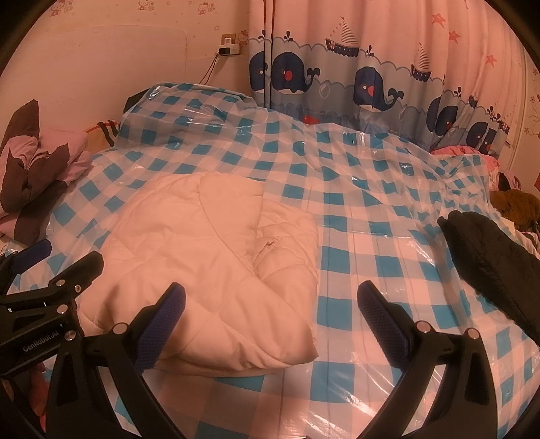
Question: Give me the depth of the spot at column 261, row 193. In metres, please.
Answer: 0.310 m

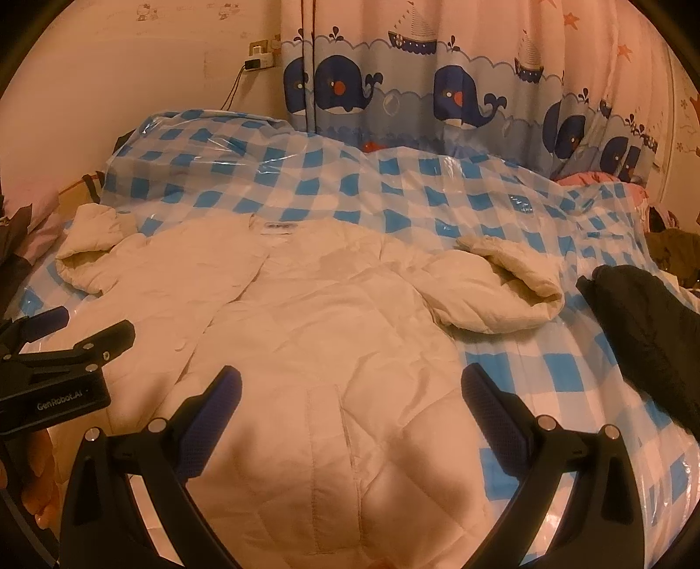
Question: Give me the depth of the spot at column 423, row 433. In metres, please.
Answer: 0.183 m

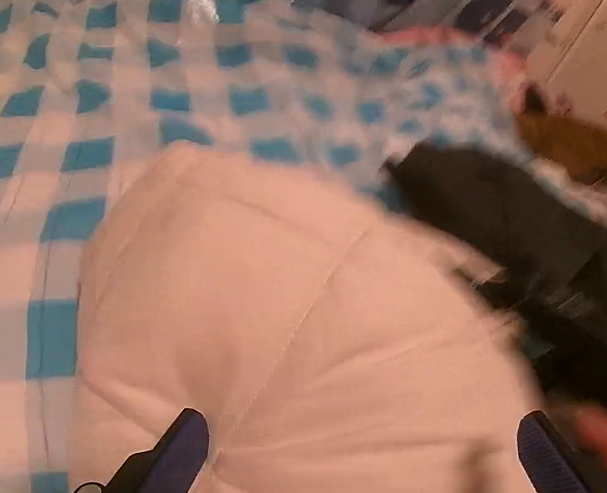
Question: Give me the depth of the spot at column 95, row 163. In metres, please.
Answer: 0.343 m

